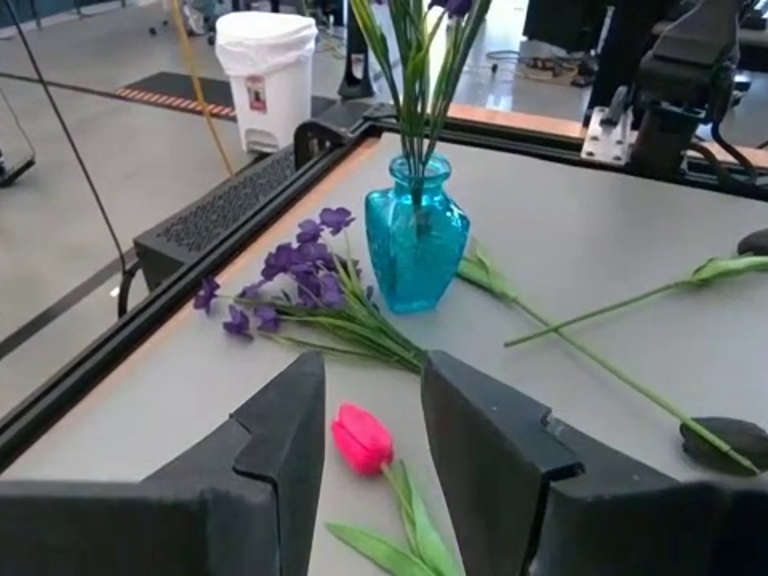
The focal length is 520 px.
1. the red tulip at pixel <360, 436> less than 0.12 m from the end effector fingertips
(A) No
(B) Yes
A
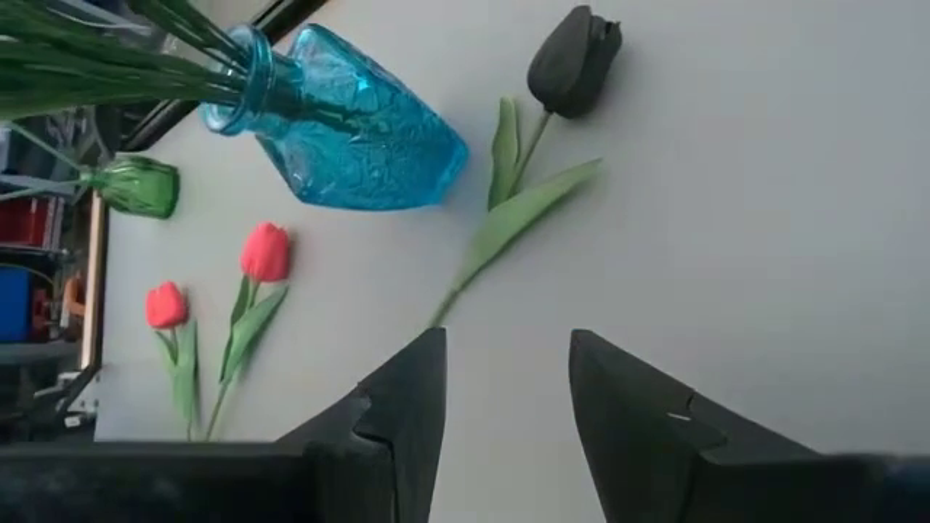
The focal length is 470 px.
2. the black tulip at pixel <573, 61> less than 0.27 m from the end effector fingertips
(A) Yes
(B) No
A
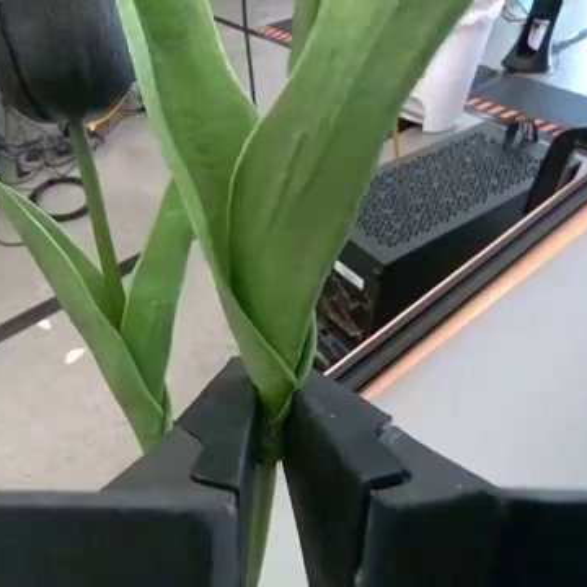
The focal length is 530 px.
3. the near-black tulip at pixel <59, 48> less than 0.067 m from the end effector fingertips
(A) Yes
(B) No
B
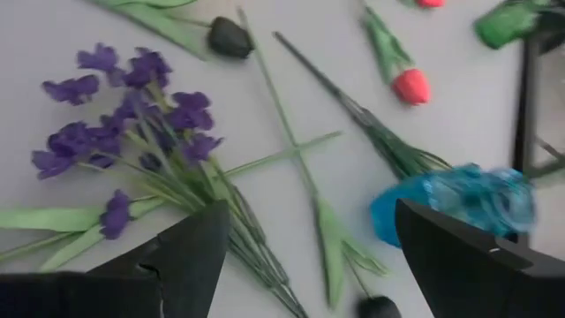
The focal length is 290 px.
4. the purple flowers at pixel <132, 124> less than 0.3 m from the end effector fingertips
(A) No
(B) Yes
B
